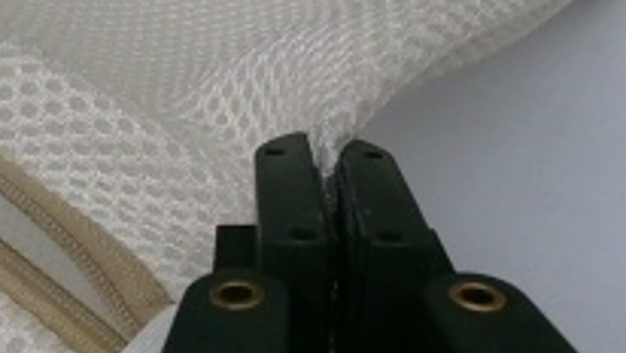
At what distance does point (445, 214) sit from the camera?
0.192m

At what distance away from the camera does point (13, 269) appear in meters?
0.097

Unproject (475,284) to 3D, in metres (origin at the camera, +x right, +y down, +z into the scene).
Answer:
(0.017, 0.011, 0.072)

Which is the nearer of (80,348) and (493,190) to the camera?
(80,348)

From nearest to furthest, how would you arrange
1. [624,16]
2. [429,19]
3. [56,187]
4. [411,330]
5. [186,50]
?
[411,330] < [56,187] < [429,19] < [186,50] < [624,16]

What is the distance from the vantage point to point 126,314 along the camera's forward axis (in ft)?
0.320

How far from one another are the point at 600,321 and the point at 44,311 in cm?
14.1

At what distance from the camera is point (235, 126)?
0.425 ft

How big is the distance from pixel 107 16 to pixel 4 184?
0.095m

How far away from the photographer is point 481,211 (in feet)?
0.634

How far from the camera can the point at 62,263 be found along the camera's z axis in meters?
0.101

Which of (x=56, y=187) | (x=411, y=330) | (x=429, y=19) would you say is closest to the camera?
(x=411, y=330)

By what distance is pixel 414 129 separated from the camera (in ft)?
0.683

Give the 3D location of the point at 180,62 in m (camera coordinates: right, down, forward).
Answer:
(-0.037, -0.032, 0.184)

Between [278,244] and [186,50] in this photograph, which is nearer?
[278,244]

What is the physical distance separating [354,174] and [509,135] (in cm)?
12.5

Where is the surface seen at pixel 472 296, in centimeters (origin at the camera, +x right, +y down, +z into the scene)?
(1.7, 1.3, 7.2)

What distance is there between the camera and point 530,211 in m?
0.194

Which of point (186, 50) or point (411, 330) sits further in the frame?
point (186, 50)

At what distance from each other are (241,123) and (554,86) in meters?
0.129

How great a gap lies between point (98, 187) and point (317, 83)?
1.85 inches

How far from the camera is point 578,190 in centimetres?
19.8
